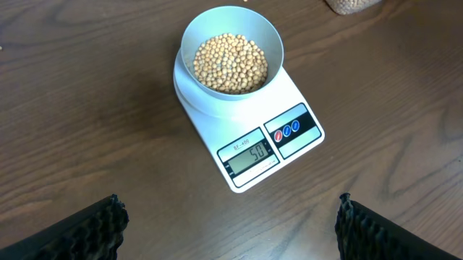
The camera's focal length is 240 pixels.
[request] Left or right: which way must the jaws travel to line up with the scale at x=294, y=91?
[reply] right
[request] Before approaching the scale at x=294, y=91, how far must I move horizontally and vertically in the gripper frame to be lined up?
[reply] 8.6 cm right, then 2.4 cm down
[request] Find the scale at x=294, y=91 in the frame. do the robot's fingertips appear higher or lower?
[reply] lower
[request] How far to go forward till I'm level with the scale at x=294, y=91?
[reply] approximately 25.1 cm
